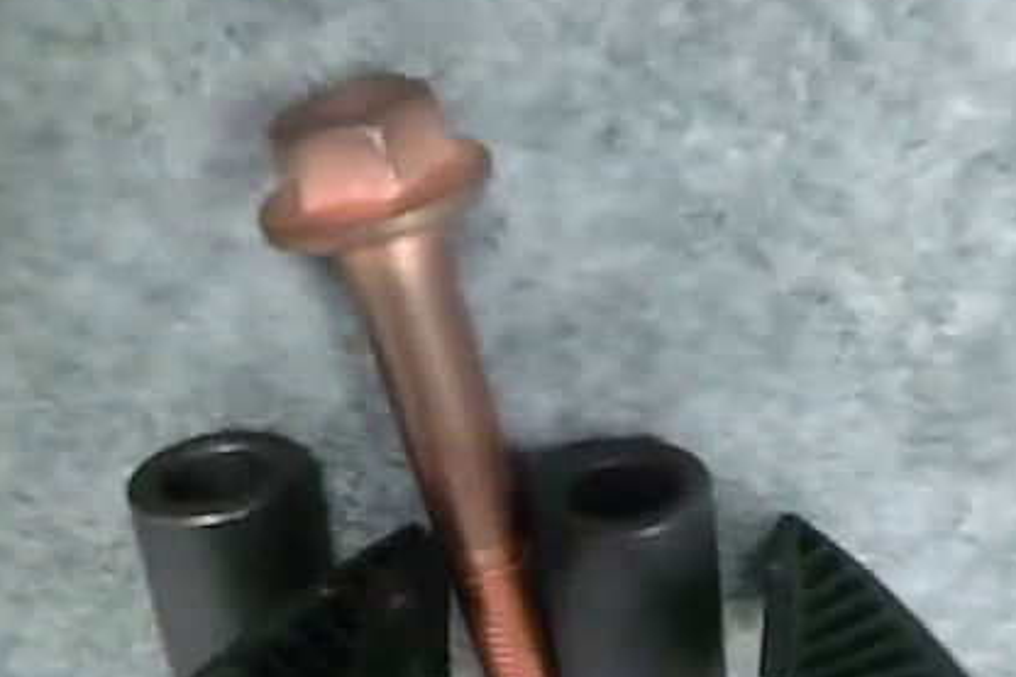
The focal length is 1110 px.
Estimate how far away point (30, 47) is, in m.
0.103
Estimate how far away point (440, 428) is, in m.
0.110
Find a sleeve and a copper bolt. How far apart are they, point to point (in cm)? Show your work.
Sleeve: at (633, 609), depth ≈ 11.2 cm
Copper bolt: at (438, 367), depth ≈ 10.8 cm
Gap across the image ≈ 3.1 cm
Depth gap = 11.2 − 10.8 = 0.4 cm
Distance = √(gap across the image² + depth gap²) = √(3.1² + 0.4²) = 3.1 cm
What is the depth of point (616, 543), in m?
0.109
